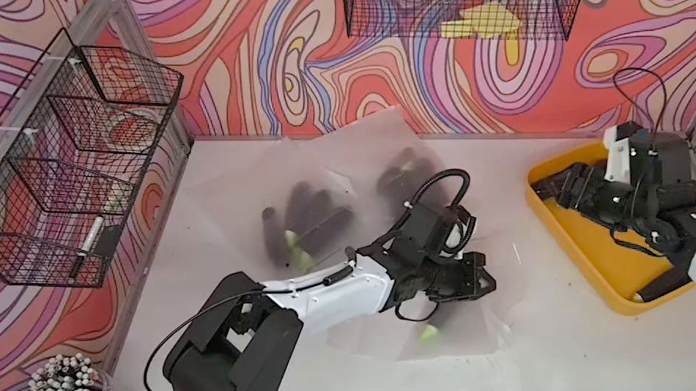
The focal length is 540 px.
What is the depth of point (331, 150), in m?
1.203
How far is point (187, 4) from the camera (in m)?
1.009
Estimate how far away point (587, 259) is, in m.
0.938
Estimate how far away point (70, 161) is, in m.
0.817
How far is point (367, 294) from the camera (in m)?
0.619
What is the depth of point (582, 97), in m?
1.180
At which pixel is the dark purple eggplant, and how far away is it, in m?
(273, 241), 1.019 m
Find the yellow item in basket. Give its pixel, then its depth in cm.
(485, 20), 92.7 cm
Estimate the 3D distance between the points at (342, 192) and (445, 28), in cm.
41.5
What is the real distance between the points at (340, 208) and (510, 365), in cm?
43.1
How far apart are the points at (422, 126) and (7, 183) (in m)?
0.787
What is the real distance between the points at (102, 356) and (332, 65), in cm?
69.5
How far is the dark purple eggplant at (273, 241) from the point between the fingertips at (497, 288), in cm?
43.4
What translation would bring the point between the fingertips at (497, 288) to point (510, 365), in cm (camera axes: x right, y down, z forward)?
2.4, 13.1, 2.2
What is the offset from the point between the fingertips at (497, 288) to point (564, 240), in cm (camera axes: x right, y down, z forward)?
13.5, -6.9, 9.6
